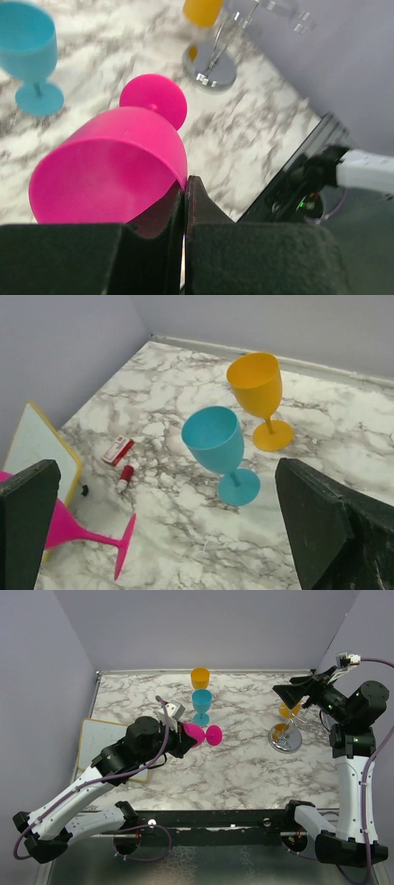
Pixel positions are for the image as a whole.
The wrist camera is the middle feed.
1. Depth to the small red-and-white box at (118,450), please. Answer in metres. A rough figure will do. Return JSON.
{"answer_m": 0.79}
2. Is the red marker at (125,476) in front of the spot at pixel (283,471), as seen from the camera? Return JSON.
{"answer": false}
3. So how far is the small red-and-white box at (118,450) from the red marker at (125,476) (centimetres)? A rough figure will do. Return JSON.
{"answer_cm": 8}
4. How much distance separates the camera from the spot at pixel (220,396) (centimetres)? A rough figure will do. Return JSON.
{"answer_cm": 81}
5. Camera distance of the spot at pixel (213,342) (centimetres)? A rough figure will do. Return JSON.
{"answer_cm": 94}
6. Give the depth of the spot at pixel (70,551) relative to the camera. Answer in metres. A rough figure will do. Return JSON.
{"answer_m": 0.69}
